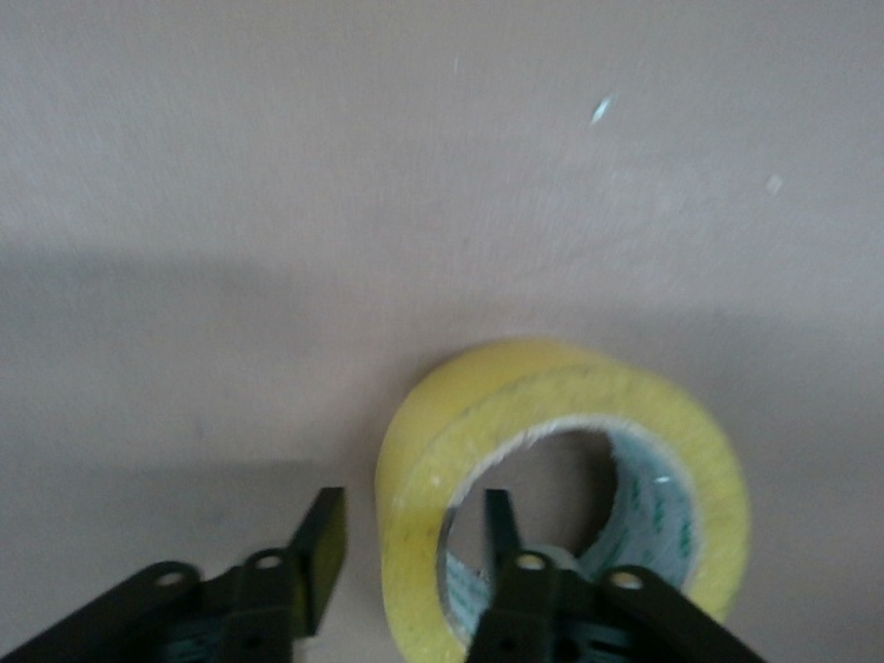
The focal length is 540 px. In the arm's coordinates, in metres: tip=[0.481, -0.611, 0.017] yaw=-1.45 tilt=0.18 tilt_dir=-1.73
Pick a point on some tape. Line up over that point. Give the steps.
Tape: at (502, 397)
Spot straight below the gripper: (412, 539)
Gap right in the image ≈ 0.022 m
Gap up in the image ≈ 0.049 m
Image right, in the arm's axes = (cos(yaw), sin(yaw)) = (cos(-1.45), sin(-1.45)) = (0.121, -0.993)
Image up, in the arm's axes = (-sin(yaw), cos(yaw)) = (0.993, 0.121)
Move = gap right * image right + gap up * image up = 0.022 * (0.121, -0.993) + 0.049 * (0.993, 0.121) = (0.051, -0.016) m
New position = tip + move = (0.481, -0.611) + (0.051, -0.016) = (0.532, -0.627) m
Distance to move = sqrt(0.051^2 + (-0.016)^2) = 0.053 m
Already lined up (within 0.02 m)? 0.053 >= 0.02, so no
